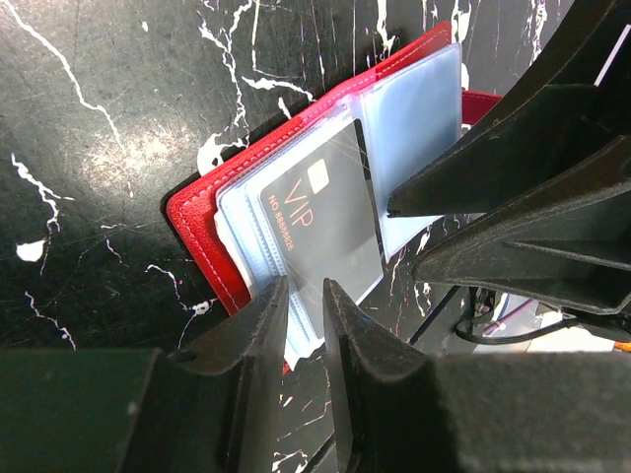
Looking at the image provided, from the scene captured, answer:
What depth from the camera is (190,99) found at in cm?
11.3

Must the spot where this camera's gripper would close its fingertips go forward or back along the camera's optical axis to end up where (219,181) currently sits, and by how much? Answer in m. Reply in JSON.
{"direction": "back", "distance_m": 0.025}

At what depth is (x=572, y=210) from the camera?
0.442 feet

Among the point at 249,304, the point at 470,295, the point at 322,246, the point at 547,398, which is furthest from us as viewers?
the point at 470,295

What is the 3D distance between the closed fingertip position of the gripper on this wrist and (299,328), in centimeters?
2.7

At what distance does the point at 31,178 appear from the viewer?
9.0cm

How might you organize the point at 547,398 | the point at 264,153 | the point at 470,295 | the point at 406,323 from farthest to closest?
the point at 470,295 → the point at 406,323 → the point at 264,153 → the point at 547,398

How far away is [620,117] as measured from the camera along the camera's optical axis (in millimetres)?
150

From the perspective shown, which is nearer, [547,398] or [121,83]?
[547,398]

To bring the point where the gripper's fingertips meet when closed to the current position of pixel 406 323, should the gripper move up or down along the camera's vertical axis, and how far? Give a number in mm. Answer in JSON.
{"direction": "down", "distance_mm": 43}

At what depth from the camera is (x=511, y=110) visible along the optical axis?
0.532 ft

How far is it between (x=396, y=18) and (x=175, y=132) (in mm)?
119

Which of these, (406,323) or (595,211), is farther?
(406,323)

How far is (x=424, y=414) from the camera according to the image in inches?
1.26

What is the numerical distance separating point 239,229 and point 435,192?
10.1cm

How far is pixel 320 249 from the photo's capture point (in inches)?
6.23

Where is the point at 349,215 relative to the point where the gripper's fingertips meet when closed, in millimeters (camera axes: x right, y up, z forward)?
(19, 29, 15)

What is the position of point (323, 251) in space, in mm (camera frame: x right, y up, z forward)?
(6, -5, 160)

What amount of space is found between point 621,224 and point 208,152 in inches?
5.91

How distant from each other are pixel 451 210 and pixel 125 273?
0.149m

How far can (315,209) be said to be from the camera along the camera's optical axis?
0.148m

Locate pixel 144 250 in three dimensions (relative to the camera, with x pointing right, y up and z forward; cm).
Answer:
(-5.0, -0.3, 11.6)

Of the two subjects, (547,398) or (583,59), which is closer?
(547,398)

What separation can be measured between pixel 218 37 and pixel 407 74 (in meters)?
0.087

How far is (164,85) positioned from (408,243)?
17.9 centimetres

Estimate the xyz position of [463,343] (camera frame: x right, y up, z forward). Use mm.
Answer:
(168, -112, 414)

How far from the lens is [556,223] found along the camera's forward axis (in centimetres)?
13.8
